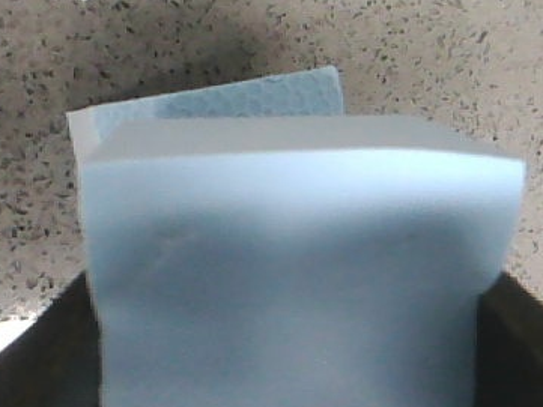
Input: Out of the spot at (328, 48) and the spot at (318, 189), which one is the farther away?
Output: The spot at (328, 48) is further away.
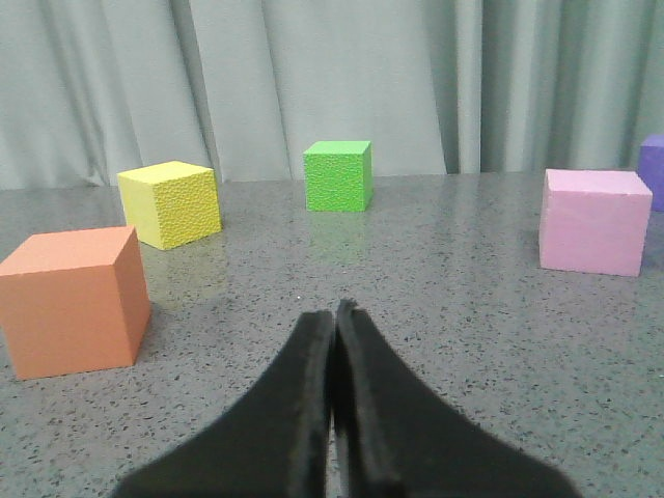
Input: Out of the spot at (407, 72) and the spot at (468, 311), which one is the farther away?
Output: The spot at (407, 72) is further away.
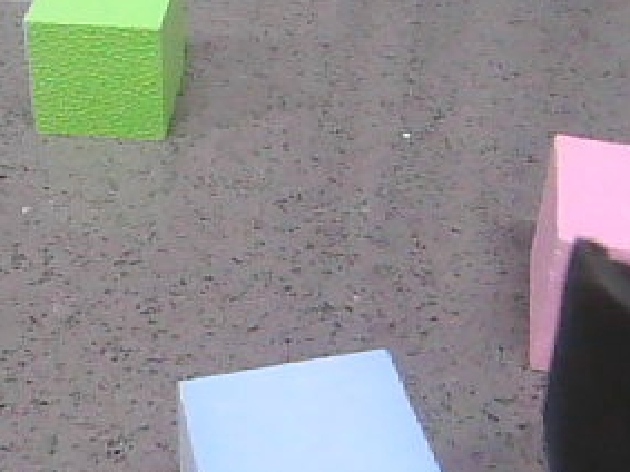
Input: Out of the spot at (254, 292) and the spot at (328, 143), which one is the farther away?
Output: The spot at (328, 143) is further away.
